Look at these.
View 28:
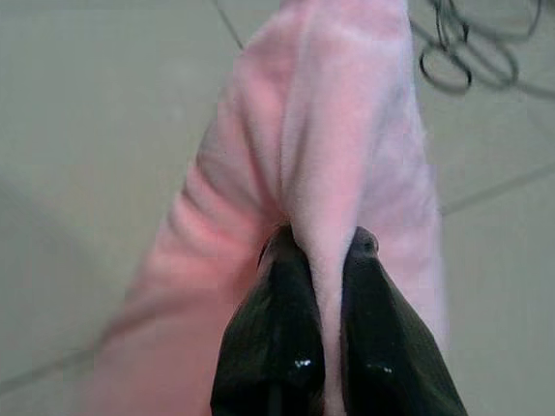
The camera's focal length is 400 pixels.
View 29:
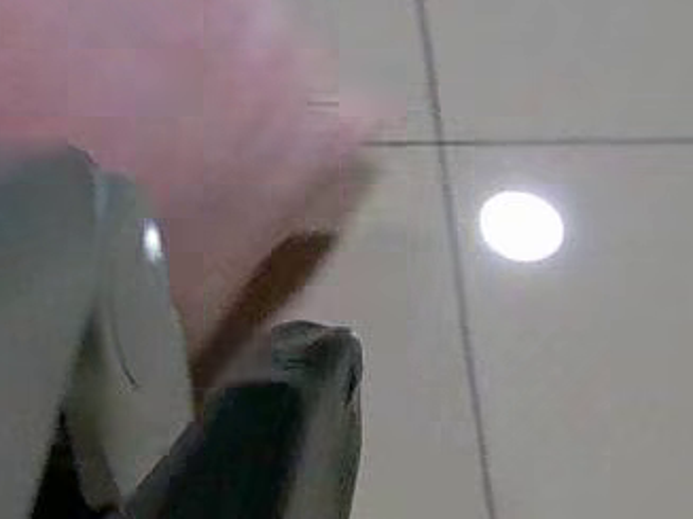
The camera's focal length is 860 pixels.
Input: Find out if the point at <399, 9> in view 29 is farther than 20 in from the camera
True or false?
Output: True
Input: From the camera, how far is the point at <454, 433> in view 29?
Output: Roughly 21.6 in.
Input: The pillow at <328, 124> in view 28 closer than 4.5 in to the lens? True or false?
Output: True
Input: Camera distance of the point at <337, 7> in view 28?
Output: 4.1 in, roughly.
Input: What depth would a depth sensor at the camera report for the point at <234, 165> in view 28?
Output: It's roughly 4.7 in from the lens.
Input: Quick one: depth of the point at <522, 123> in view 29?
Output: 26.8 in, roughly.
